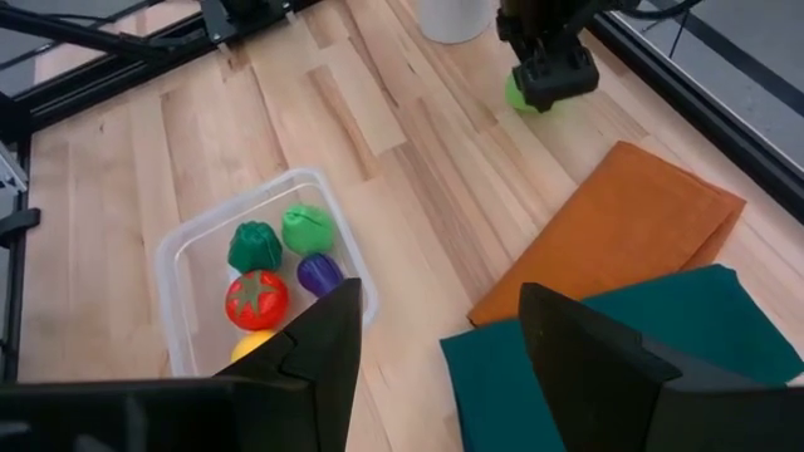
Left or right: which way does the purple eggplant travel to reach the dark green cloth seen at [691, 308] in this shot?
right
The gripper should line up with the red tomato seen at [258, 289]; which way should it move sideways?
left
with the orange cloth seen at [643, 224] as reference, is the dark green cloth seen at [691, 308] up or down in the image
down
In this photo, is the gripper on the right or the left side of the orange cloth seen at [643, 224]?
left
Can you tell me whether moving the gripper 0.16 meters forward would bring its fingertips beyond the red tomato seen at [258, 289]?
no
